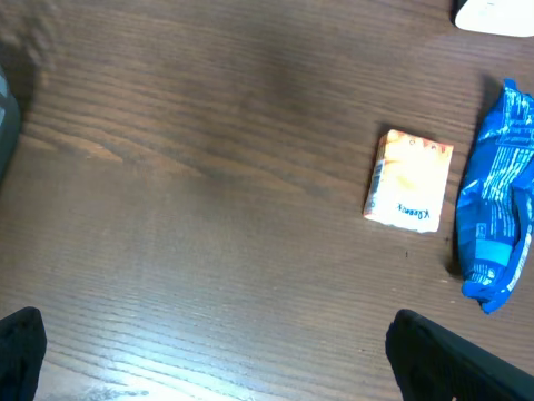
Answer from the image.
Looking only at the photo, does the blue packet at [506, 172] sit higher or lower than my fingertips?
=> Higher.
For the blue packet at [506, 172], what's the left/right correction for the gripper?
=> 24.6 cm to the right.
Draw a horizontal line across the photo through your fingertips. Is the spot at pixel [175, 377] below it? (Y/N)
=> Y.
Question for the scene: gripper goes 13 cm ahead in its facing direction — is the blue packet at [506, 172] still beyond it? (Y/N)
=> Y.
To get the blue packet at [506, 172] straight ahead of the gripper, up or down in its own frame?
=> Down.
